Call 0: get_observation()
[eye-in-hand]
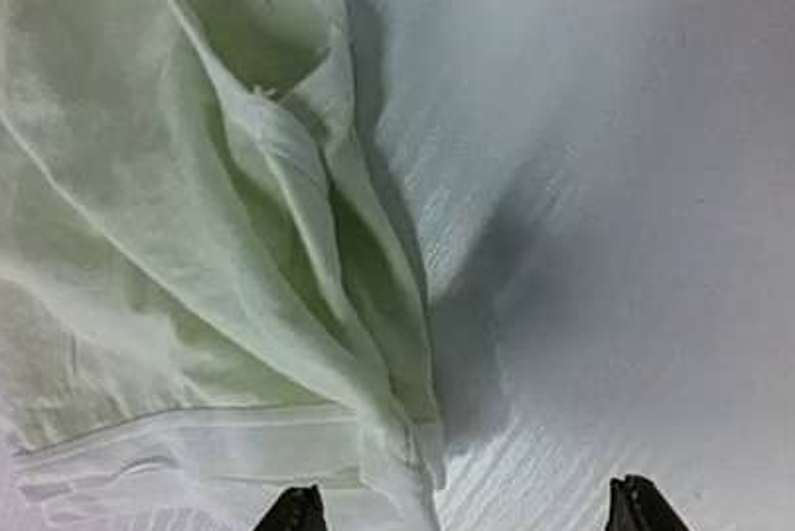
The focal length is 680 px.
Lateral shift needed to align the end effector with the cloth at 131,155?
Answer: left: 71 mm
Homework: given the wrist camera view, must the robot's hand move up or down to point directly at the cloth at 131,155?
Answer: up
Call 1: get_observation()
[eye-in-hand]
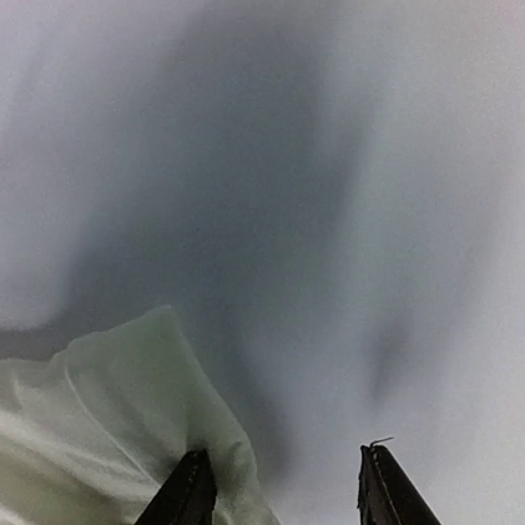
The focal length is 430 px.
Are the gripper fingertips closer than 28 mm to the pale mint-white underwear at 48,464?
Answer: nope
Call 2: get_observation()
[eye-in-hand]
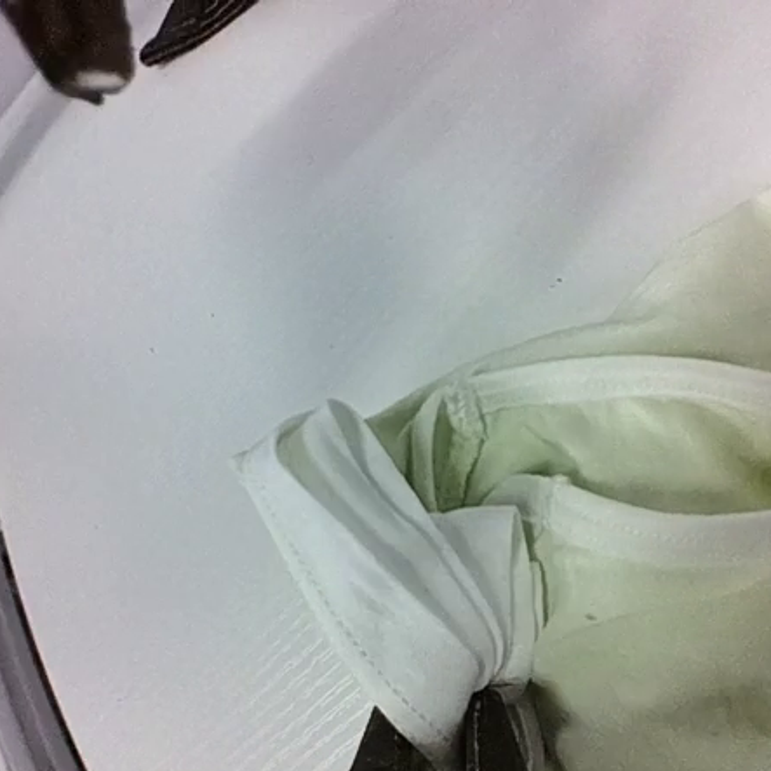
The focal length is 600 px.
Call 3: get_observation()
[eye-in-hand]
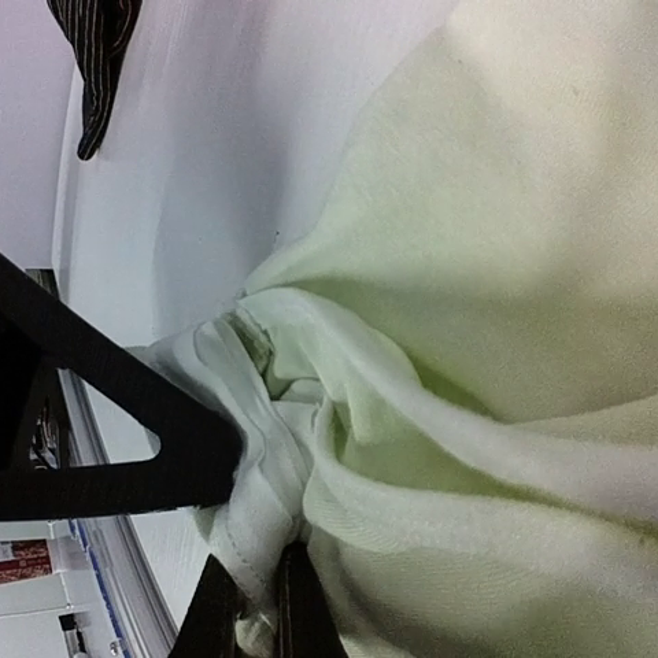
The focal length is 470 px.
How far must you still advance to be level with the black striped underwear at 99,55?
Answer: roughly 225 mm
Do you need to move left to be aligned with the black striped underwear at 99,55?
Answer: yep
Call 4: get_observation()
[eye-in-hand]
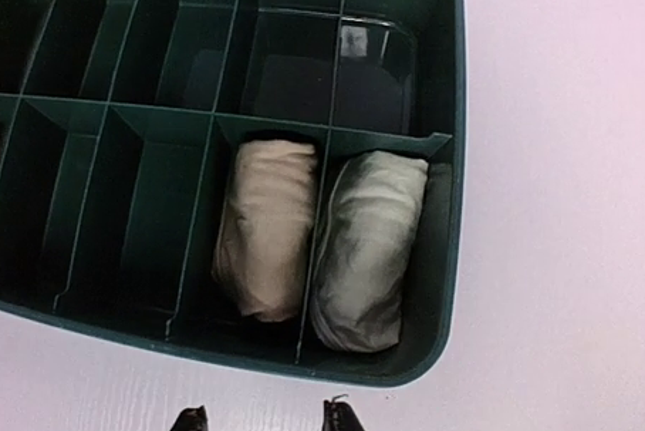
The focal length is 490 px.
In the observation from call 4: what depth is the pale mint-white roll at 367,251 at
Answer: roughly 242 mm
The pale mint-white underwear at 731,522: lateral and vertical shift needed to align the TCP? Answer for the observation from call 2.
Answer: right: 47 mm / up: 35 mm
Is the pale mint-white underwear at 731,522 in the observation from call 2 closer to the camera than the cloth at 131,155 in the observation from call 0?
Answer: yep
